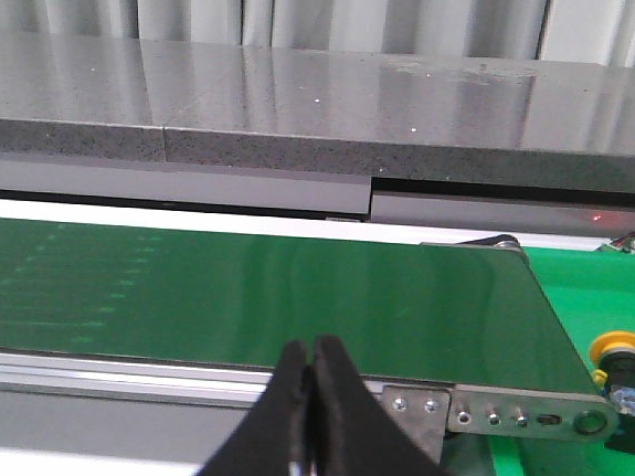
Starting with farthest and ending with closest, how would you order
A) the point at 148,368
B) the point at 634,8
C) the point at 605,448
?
the point at 634,8, the point at 605,448, the point at 148,368

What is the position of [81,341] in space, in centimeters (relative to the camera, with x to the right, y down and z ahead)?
(-12.7, 5.6, 29.2)

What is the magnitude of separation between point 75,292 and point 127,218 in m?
0.261

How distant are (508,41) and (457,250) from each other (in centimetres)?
84.6

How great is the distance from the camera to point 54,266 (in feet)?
1.178

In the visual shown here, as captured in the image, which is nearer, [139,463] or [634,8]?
[139,463]

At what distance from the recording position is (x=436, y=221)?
0.605m

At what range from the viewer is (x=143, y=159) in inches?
22.60

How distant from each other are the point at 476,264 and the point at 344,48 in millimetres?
831

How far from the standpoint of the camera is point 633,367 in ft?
1.163

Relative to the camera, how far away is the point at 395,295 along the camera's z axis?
348mm

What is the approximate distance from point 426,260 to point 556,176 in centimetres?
24.6

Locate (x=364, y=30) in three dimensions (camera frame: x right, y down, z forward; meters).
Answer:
(0.094, -0.410, 1.076)

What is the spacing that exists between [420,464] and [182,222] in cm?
53.5

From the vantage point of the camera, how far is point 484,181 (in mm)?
563

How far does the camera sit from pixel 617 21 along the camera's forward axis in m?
1.044

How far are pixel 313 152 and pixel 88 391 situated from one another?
337mm

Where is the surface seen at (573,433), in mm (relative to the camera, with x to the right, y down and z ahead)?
(128, 98, 277)

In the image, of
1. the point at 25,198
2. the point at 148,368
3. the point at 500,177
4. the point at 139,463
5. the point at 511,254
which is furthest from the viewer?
the point at 25,198

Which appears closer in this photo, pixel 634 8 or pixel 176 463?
pixel 176 463

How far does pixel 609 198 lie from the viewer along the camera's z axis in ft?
1.921

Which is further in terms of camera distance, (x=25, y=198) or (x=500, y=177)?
(x=25, y=198)

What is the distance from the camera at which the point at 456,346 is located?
12.00 inches
